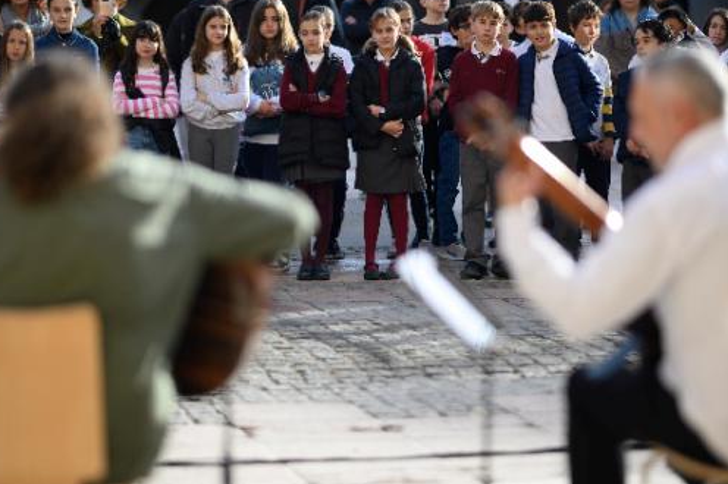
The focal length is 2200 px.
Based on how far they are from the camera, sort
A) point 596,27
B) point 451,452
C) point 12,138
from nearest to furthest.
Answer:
point 12,138 → point 451,452 → point 596,27

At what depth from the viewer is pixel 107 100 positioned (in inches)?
198

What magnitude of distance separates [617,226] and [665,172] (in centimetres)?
26

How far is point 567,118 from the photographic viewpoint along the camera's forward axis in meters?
12.7

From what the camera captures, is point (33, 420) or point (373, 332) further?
point (373, 332)

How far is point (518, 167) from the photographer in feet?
16.7

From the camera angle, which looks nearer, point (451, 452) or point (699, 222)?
point (699, 222)

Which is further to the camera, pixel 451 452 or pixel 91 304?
pixel 451 452

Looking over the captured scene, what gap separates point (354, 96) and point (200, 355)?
7.53m

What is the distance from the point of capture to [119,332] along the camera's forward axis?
5005 millimetres

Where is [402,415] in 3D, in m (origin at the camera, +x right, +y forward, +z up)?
(0.15, 8.65, -0.68)

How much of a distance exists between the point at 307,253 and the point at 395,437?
472 cm

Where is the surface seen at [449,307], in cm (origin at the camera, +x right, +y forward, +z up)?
(21, 545, -16)

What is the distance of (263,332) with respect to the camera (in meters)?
10.9

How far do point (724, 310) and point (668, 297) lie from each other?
0.44 feet

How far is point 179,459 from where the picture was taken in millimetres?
7729

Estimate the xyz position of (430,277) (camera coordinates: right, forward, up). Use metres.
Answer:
(0.17, 5.70, -0.09)

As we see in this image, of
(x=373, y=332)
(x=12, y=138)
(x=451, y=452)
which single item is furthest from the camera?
(x=373, y=332)

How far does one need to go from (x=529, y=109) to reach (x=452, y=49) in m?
2.10

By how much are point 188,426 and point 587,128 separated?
4.90 m

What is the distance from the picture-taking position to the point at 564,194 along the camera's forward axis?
208 inches

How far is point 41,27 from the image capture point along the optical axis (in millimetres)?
13926

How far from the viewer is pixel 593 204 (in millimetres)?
5347
